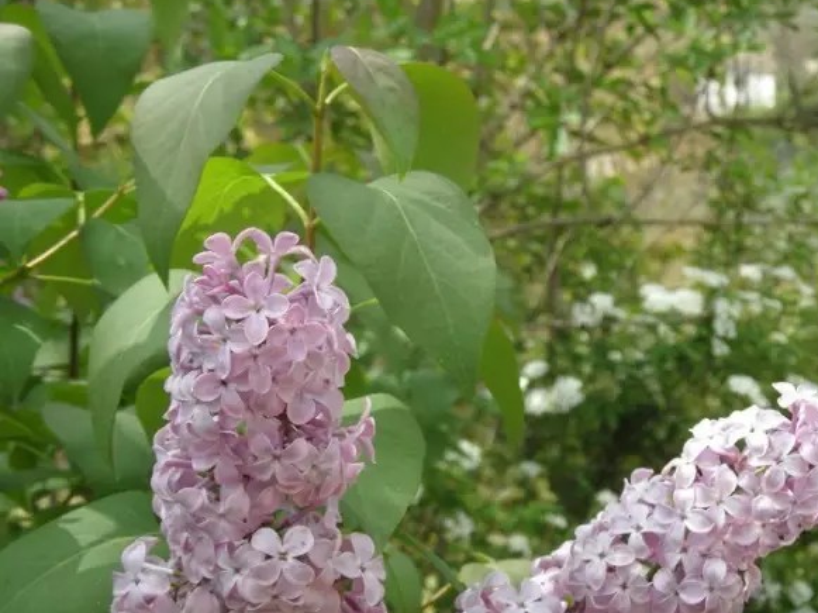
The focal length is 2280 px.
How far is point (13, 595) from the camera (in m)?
0.596
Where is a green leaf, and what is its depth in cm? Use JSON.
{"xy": [185, 140], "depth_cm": 56.2}
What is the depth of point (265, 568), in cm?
54.7
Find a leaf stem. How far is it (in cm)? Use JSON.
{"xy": [317, 144], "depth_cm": 63.5}
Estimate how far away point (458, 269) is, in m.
0.575
